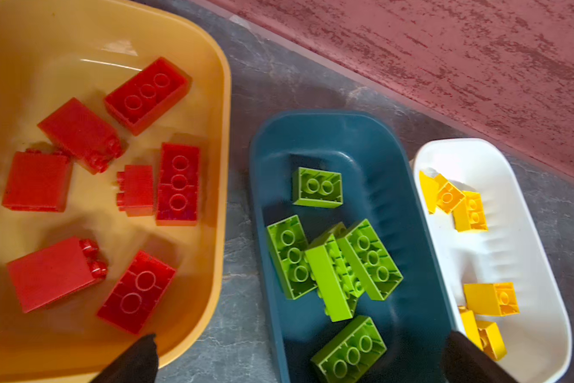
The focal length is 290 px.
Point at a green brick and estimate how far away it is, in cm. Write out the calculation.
Position in the image: (345, 359)
Edges: (333, 339), (366, 372)
Apparent size = √((366 − 333)² + (372 − 339)²) = 47 px
Physical size ≈ 4.1 cm
Depth = focal length × physical size / apparent size = 290 × 4.1 / 47 = 25.3 cm
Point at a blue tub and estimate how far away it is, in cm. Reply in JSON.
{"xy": [342, 142], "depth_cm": 32.0}
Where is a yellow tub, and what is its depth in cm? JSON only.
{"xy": [50, 44], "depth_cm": 23.7}
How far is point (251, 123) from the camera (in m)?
0.312
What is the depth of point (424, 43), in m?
0.361
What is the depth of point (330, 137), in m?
0.309
